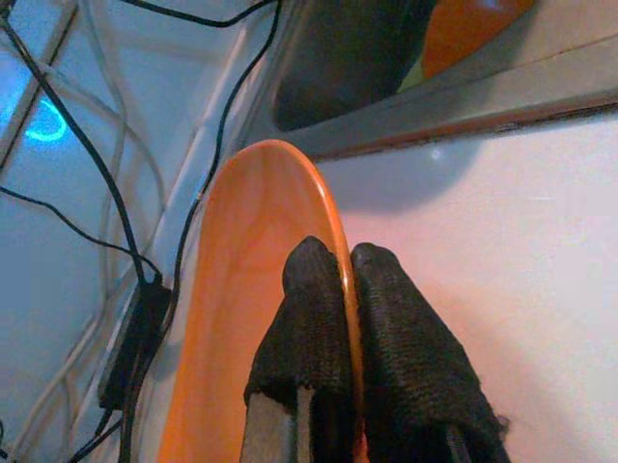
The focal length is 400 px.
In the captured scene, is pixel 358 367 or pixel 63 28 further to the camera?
pixel 63 28

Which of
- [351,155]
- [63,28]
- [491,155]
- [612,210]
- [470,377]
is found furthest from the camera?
[63,28]

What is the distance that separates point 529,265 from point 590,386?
35 mm

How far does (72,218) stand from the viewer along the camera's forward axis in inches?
16.06

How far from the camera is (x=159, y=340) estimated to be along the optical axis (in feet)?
1.285

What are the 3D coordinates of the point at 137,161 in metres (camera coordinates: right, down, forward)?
(-0.194, -0.085, 0.436)

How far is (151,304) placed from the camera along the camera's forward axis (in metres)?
0.413

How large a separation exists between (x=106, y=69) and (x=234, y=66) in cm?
14.1

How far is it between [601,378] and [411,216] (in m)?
0.086

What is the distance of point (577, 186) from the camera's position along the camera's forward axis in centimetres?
11.1

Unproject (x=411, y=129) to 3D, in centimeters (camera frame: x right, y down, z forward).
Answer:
(4.5, -4.8, 17.2)

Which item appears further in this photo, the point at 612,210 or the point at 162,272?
the point at 162,272

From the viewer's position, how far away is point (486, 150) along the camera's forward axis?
14.0 centimetres

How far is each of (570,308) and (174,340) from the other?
341mm

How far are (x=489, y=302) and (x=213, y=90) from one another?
437mm

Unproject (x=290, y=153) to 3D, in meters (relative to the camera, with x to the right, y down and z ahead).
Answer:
(-0.008, -0.032, 0.150)

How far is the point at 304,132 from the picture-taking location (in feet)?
0.910

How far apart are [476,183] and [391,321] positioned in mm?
94

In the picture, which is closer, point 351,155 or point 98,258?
point 351,155

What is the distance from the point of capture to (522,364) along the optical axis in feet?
0.350

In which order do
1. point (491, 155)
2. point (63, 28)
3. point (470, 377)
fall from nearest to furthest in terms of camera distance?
point (470, 377), point (491, 155), point (63, 28)

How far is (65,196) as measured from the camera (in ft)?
1.313

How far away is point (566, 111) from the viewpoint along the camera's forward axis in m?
0.117
